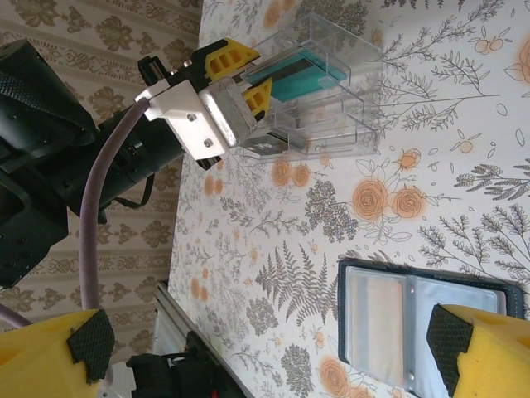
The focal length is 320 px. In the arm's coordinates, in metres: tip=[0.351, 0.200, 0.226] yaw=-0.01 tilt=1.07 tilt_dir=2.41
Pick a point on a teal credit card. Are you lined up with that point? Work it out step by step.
Teal credit card: pixel (296, 74)
Where the gripper would land if lowered straight down: (522, 280)
Error right in the picture ≈ -0.123 m
Error up in the picture ≈ 0.183 m
Picture right, in the arm's axes = (cos(yaw), sin(yaw)) = (cos(-0.01), sin(-0.01)) = (1.000, -0.010)
Picture up, in the arm's axes = (-sin(yaw), cos(yaw)) = (0.010, 1.000)
Move = error right × picture right + error up × picture up = -0.123 × (1.000, -0.010) + 0.183 × (0.010, 1.000) = (-0.121, 0.184) m
Target = tip + move = (0.351, 0.200) + (-0.121, 0.184) = (0.230, 0.384) m
Distance to move = √((-0.121)² + 0.184²) = 0.220 m
Lined up (within 0.02 m)? 0.220 ≥ 0.02, so no
